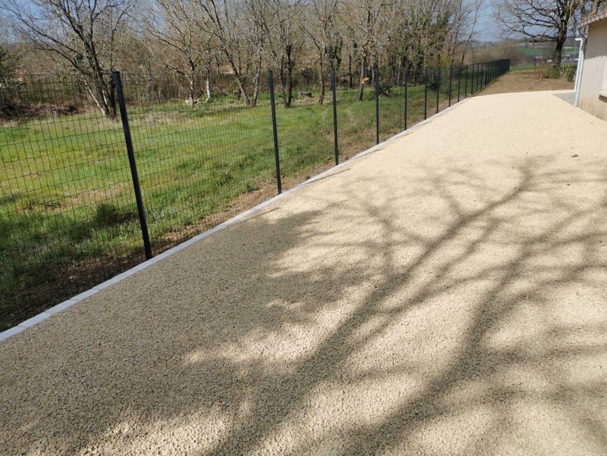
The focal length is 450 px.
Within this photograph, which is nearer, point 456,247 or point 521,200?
point 456,247

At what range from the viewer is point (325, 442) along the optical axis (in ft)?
6.86

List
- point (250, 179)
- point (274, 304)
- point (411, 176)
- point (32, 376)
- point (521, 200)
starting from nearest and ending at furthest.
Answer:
point (32, 376) < point (274, 304) < point (521, 200) < point (411, 176) < point (250, 179)

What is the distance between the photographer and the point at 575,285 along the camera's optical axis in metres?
3.30

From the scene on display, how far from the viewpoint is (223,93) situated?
20.9ft

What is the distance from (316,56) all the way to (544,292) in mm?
25798

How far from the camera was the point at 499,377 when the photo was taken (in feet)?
7.91

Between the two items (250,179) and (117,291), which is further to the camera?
(250,179)

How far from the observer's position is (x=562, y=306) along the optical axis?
3.04 meters

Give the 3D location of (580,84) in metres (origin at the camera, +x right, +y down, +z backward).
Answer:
(8.76, -4.52, -14.18)

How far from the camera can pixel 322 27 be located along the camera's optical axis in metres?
24.0

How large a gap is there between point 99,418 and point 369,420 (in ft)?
4.56

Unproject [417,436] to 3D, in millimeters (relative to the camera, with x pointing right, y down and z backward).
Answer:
(529, 966, -2080)

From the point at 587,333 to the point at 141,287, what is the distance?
134 inches

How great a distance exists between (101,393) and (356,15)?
2413 cm

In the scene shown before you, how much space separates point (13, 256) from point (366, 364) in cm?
442

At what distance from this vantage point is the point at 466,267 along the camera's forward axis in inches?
149

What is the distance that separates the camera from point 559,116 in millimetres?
11992

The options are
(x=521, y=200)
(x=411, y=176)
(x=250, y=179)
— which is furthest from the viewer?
(x=250, y=179)

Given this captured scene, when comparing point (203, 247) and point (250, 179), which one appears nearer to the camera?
point (203, 247)

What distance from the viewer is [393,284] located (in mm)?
3604

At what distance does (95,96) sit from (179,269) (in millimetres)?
2019

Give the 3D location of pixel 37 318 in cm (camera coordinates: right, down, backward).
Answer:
(-208, 71, -351)
